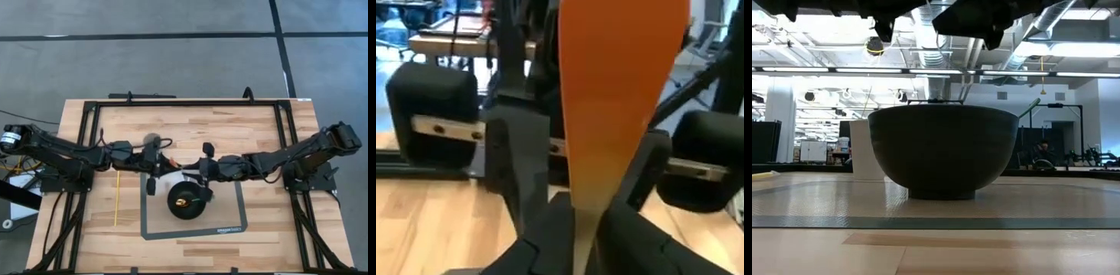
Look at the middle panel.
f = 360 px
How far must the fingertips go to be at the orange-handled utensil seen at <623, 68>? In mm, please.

About 52 mm.

